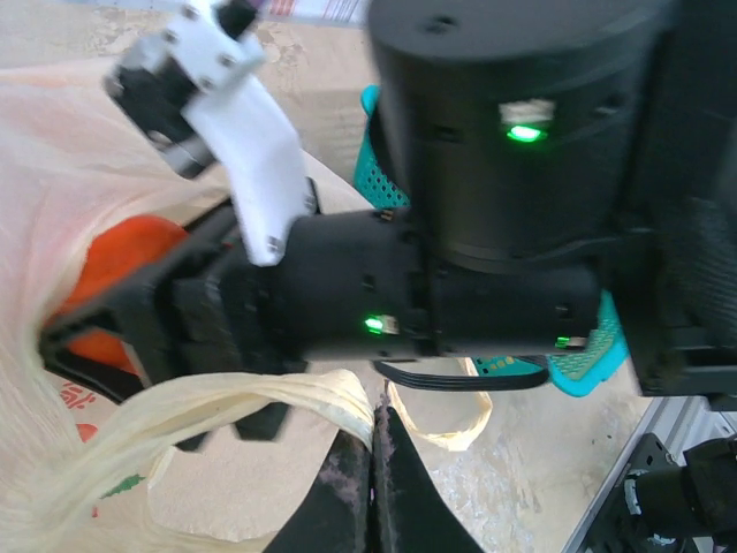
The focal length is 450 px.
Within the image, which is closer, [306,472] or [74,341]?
[74,341]

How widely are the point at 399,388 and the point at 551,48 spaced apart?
0.371 meters

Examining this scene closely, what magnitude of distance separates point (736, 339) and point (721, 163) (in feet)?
0.154

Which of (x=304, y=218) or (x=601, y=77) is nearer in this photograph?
(x=601, y=77)

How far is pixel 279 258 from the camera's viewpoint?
151 mm

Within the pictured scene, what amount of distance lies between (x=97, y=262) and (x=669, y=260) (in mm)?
196

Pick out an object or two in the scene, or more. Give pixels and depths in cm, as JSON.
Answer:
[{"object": "orange fruit", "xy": [109, 259], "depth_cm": 17.9}]

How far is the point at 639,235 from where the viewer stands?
0.358 ft

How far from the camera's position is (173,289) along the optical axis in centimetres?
13.2

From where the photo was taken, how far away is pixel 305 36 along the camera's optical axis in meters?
0.635

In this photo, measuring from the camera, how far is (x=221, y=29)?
0.114 m

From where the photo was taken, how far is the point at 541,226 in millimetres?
104

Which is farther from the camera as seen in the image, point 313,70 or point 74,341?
point 313,70

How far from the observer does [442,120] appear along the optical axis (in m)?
0.088

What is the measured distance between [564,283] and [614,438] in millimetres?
496

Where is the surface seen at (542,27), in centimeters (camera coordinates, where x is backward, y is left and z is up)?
(-7.4, -3.0, 4.1)

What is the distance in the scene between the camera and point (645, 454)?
0.522 m

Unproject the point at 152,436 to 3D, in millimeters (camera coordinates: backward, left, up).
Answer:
(-132, 63, -48)
